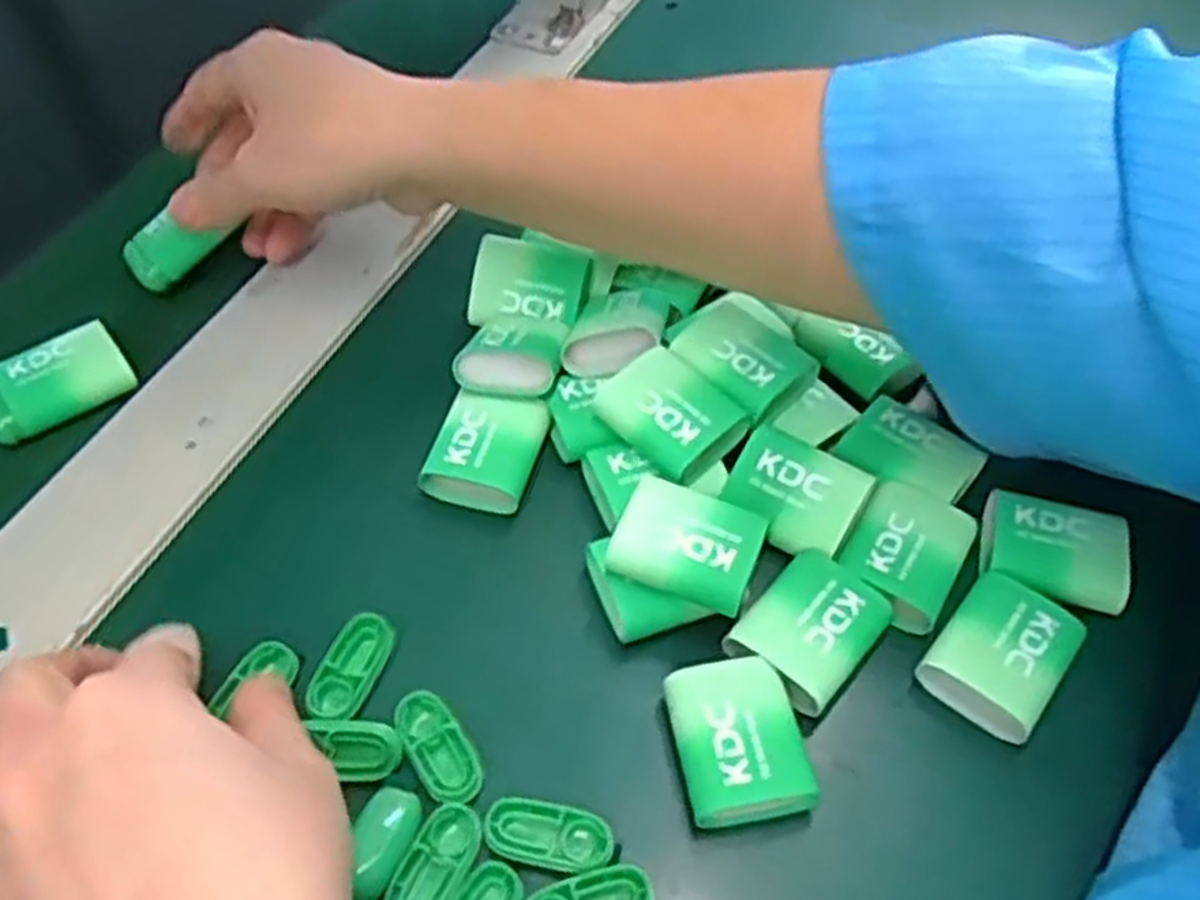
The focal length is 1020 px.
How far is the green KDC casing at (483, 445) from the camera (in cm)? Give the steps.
Endpoints: (508, 398), (464, 508)
Actual size ≈ 4.1 cm
Apparent size = √((508 - 464)² + (508 - 398)²) = 118 px
Distance from the camera = focal length × actual size / apparent size = 1020 × 4.1 / 118 = 35.4 cm
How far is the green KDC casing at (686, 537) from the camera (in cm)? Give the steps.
Endpoints: (620, 517), (754, 570)
Actual size ≈ 4.3 cm
Apparent size = √((754 - 620)² + (570 - 517)²) = 144 px
Distance from the camera = focal length × actual size / apparent size = 1020 × 4.3 / 144 = 30.5 cm
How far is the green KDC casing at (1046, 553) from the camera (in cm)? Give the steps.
Endpoints: (980, 535), (1131, 569)
Actual size ≈ 4.9 cm
Apparent size = √((1131 - 980)² + (569 - 535)²) = 155 px
Distance from the camera = focal length × actual size / apparent size = 1020 × 4.9 / 155 = 32.2 cm
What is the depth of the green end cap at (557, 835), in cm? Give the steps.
Endpoints: (483, 823), (614, 849)
Actual size ≈ 3.6 cm
Apparent size = √((614 - 483)² + (849 - 823)²) = 134 px
Distance from the camera = focal length × actual size / apparent size = 1020 × 3.6 / 134 = 27.4 cm
